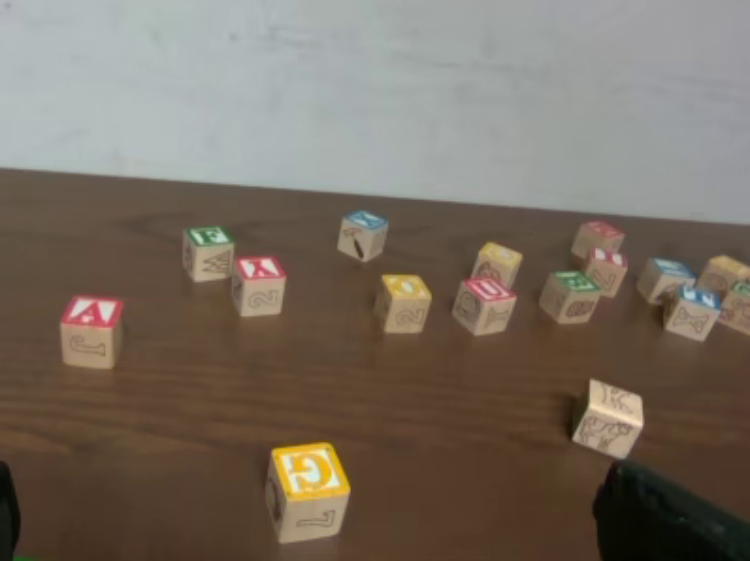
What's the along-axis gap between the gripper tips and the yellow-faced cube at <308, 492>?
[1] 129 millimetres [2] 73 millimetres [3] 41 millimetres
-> 1
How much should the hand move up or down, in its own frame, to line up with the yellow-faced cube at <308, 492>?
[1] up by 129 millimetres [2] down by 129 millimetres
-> 2
